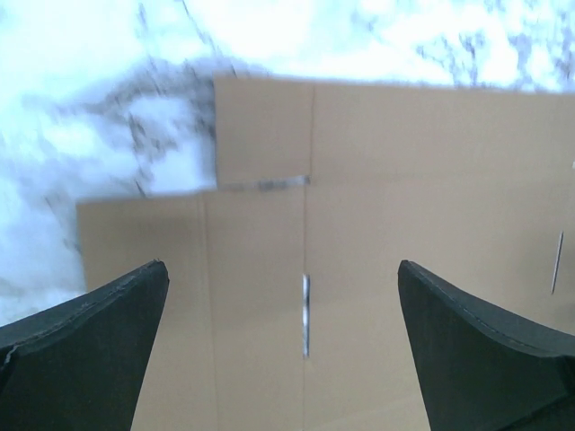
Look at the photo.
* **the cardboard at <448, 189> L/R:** Right
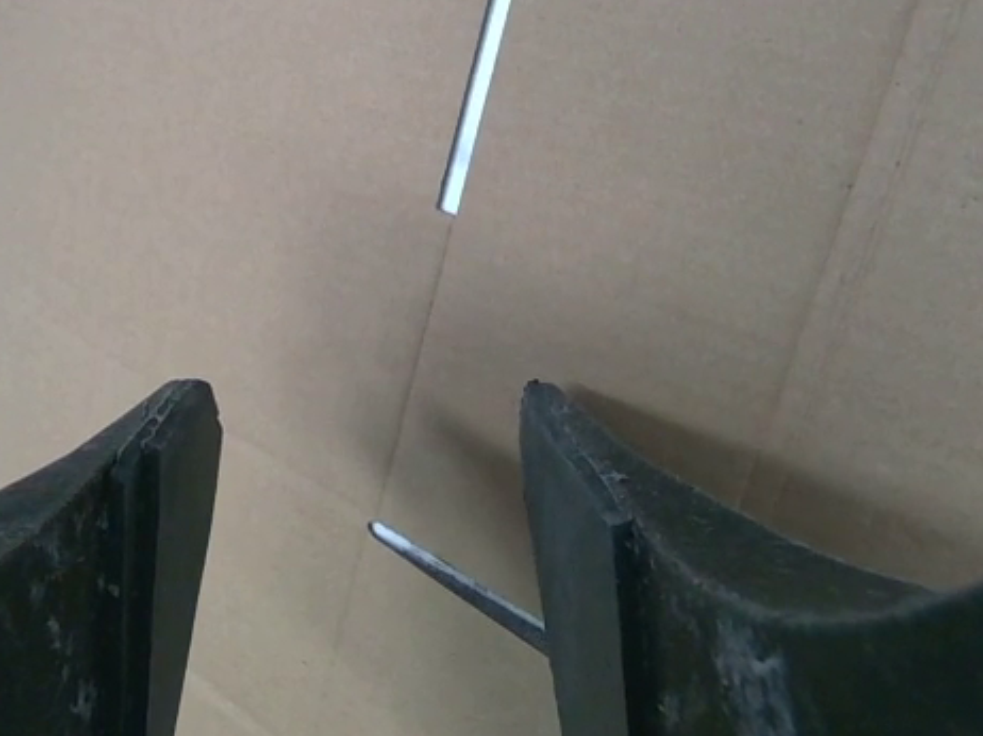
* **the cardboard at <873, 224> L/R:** Right
